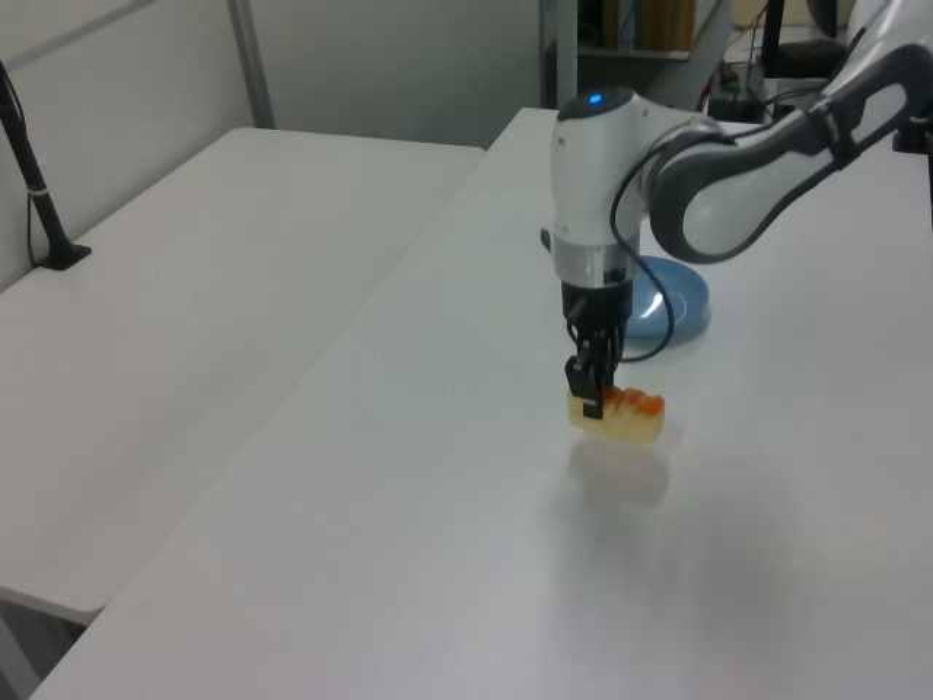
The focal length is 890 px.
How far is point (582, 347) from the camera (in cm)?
93.1
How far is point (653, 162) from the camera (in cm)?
80.9
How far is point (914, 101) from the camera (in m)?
0.73
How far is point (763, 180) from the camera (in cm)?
74.2
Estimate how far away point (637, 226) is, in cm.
87.7
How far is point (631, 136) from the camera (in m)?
0.81
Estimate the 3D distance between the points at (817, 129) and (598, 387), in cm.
35.4
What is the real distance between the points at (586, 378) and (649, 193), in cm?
21.2
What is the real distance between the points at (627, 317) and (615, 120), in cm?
21.6
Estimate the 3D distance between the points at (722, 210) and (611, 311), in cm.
19.2
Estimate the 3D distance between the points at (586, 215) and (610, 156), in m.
0.06
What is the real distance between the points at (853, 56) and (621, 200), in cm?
22.6
